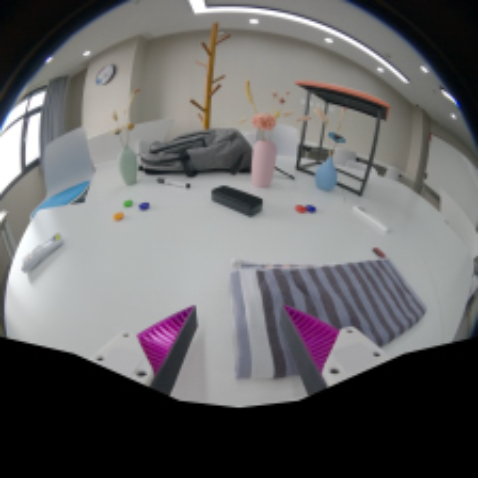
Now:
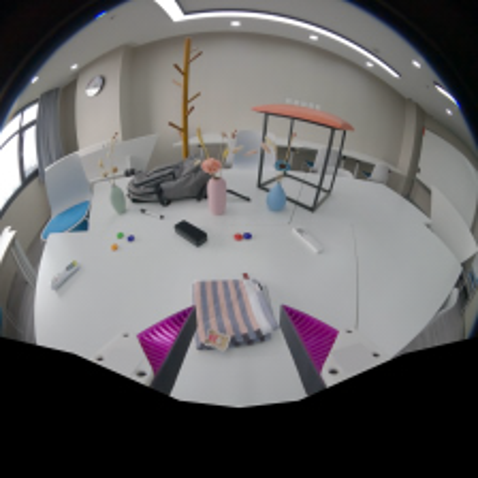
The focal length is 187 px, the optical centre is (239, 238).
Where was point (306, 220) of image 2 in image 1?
[359, 202]
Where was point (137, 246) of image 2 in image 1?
[154, 216]
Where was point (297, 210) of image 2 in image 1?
[345, 192]
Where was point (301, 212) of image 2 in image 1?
[349, 194]
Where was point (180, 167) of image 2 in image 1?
[211, 134]
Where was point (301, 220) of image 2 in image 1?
[355, 201]
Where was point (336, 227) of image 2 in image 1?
[386, 212]
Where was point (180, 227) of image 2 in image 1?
[222, 192]
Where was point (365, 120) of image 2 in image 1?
hidden
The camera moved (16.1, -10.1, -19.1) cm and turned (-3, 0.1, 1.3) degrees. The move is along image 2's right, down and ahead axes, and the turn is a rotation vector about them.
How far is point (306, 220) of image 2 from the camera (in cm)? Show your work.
In image 1: (359, 202)
Lens distortion: too large to triangulate
Depth ≈ 78.7 cm
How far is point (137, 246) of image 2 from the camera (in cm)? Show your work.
In image 1: (154, 216)
Lens distortion: too large to triangulate
Depth ≈ 60.1 cm
